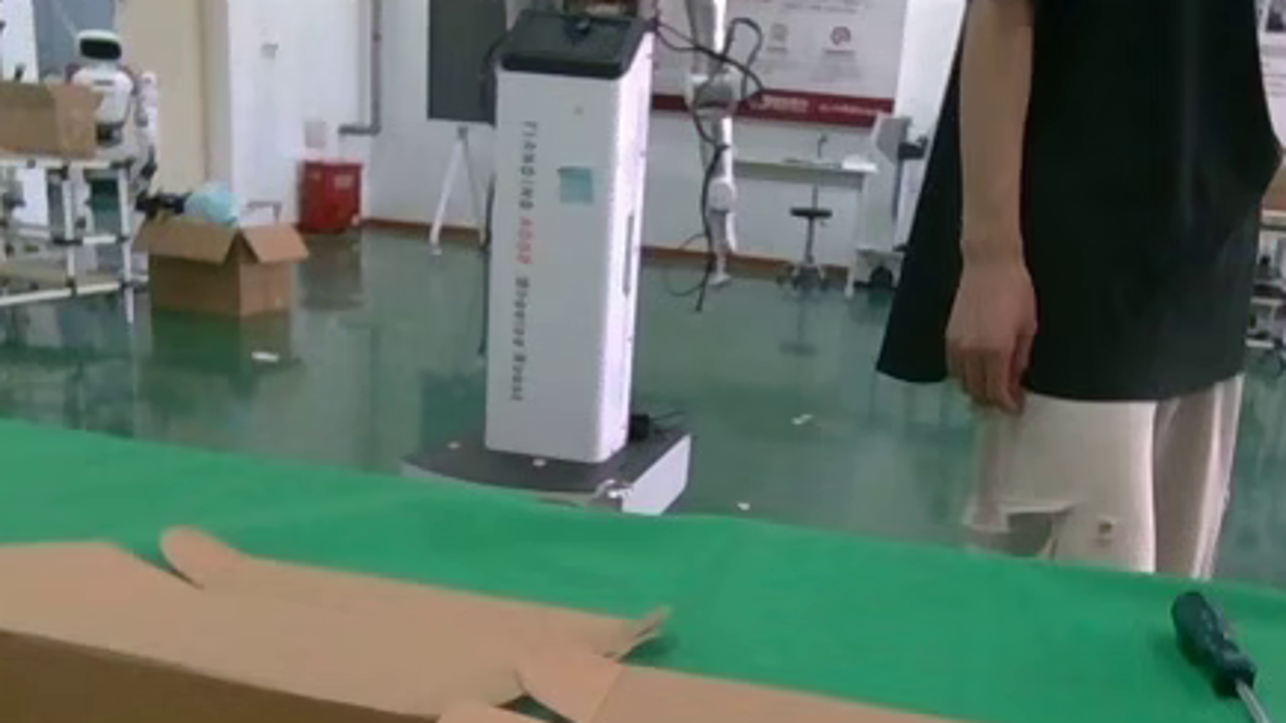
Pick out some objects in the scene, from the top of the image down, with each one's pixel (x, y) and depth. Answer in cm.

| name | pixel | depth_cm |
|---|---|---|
| white robot | [125, 99] | 509.4 |
| red bin | [330, 194] | 680.6 |
| brown cardboard box | [197, 265] | 512.3 |

